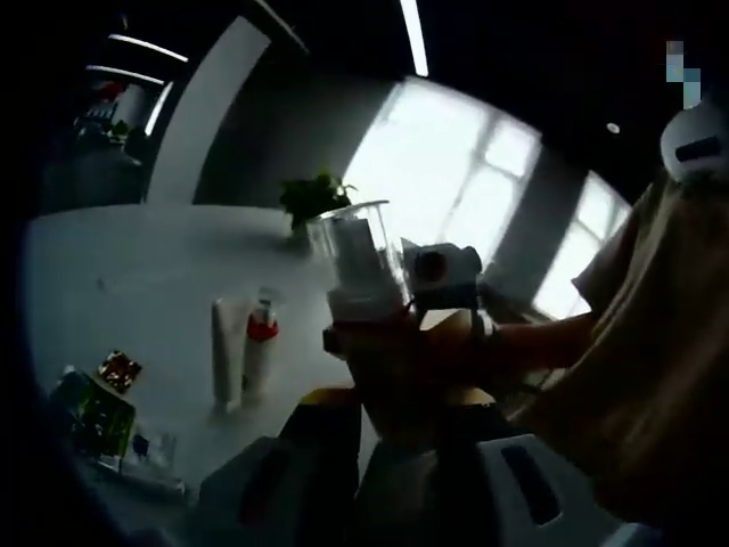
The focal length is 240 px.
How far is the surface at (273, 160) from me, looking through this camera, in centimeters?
231.9 cm

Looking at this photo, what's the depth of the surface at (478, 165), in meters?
2.046 m

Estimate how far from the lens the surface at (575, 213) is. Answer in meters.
1.870 m

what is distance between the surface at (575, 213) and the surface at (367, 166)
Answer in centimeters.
223.2 cm

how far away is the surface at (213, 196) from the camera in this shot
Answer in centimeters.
239.8 cm

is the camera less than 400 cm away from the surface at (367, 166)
Yep

